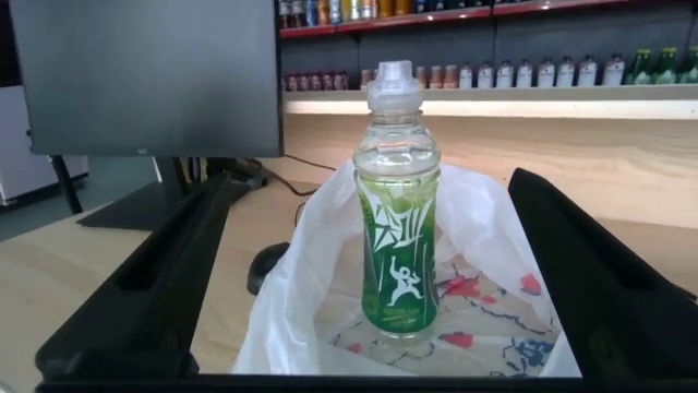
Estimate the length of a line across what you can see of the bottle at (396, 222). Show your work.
Real span ≈ 21.6 cm
Endpoints: (396, 61), (396, 338)
Span in the image = 338 - 61 = 277 px
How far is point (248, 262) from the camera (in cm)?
47.0
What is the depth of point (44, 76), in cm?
63.3
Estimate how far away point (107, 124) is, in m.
0.624
